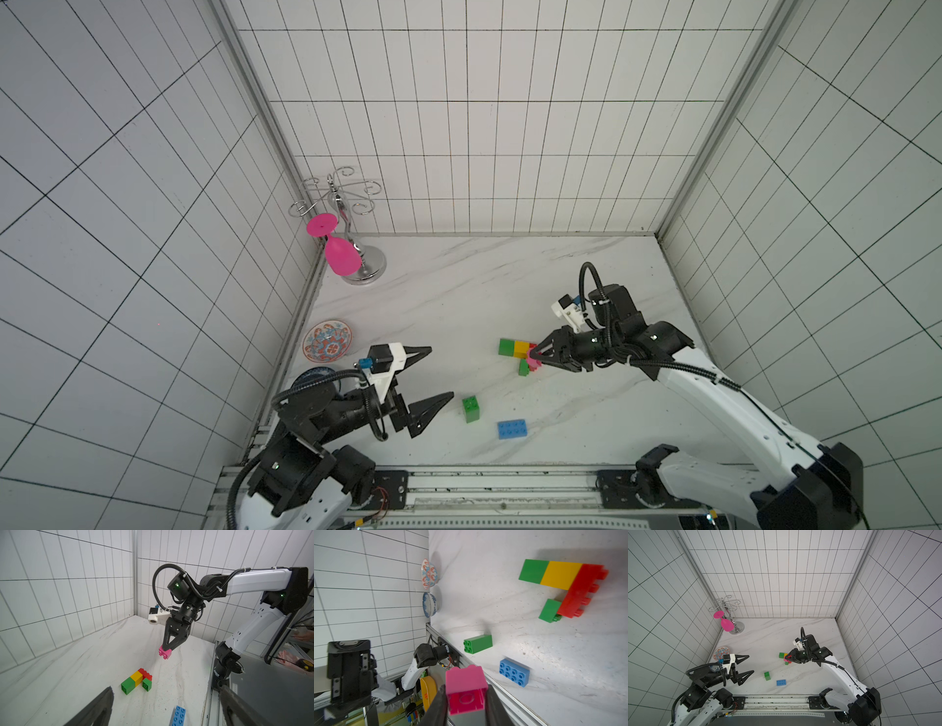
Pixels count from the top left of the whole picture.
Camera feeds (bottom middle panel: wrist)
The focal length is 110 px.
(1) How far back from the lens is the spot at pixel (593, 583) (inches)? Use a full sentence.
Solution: The range from the camera to the spot at pixel (593, 583) is 5.3 in.
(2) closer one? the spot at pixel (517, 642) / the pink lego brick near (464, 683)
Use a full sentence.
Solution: Comparing how far the spot at pixel (517, 642) and the pink lego brick near (464, 683) are from the camera, the nearer is the pink lego brick near (464, 683).
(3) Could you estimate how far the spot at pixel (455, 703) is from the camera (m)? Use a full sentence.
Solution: The spot at pixel (455, 703) lies at roughly 0.087 m from the camera.
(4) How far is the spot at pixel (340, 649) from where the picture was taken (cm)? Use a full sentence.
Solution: From the lens, the spot at pixel (340, 649) is about 22.2 cm away.
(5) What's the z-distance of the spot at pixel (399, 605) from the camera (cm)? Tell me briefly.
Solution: The spot at pixel (399, 605) sits 63.4 cm from the camera.
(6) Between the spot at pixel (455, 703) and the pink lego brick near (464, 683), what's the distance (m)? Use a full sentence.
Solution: A string stretched from the spot at pixel (455, 703) to the pink lego brick near (464, 683) would measure 0.017 m.
